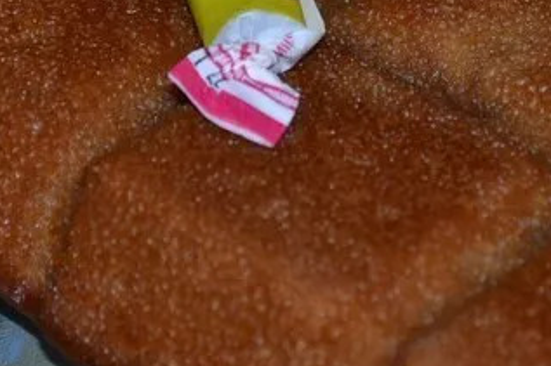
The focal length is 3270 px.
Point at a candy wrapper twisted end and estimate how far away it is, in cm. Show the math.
Position in the image: (238, 91)
Edges: (183, 59), (291, 120)
Span in the image = sqrt((291 - 183)^2 + (120 - 59)^2) = 124 px
Real span: about 1.4 cm
Depth = focal length * real span / span in the image = 3270 * 1.4 / 124 = 36.9 cm
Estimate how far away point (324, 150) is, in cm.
37.6
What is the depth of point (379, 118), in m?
0.380
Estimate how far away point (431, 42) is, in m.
0.389
